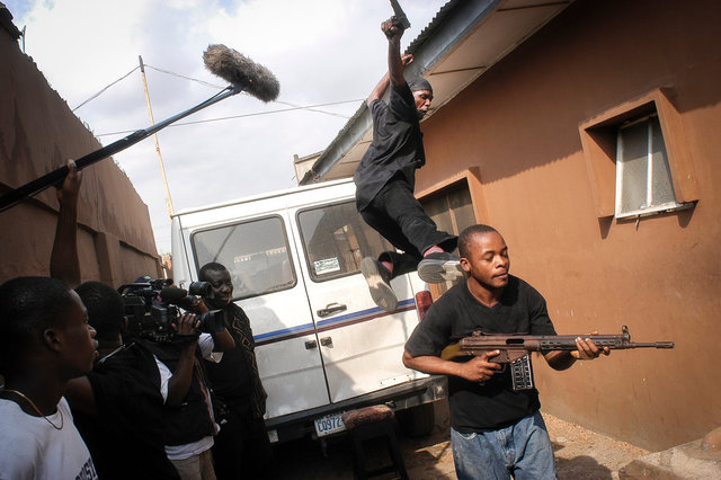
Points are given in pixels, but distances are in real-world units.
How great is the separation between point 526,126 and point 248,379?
10.6 ft

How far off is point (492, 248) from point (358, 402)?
237 cm

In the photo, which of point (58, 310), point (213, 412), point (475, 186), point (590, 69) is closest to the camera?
point (58, 310)

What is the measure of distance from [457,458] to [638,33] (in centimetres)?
292

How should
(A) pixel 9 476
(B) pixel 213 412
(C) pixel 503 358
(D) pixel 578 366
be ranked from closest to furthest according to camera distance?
1. (A) pixel 9 476
2. (C) pixel 503 358
3. (B) pixel 213 412
4. (D) pixel 578 366

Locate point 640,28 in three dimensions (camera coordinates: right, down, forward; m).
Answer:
(1.82, -1.37, 3.46)

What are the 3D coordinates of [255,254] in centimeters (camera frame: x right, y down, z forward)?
(-88, 12, 445)

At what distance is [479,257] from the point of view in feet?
7.86

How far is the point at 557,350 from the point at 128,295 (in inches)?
75.8

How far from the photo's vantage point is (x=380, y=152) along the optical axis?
10.7 ft

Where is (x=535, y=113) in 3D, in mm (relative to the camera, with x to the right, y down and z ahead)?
(1533, -1109, 4660)

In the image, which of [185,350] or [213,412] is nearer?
[185,350]

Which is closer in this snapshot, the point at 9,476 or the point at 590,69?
the point at 9,476

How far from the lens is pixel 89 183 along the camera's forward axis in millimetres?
6316

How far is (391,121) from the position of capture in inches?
126

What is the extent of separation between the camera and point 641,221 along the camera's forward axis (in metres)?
3.77

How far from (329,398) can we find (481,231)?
2.42m

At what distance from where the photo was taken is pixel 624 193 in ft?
13.0

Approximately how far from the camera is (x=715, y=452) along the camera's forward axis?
2748mm

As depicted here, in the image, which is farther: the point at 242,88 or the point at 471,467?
the point at 242,88

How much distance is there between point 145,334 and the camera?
2385 millimetres

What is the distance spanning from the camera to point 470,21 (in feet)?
13.2

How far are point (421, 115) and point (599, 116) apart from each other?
1477 millimetres
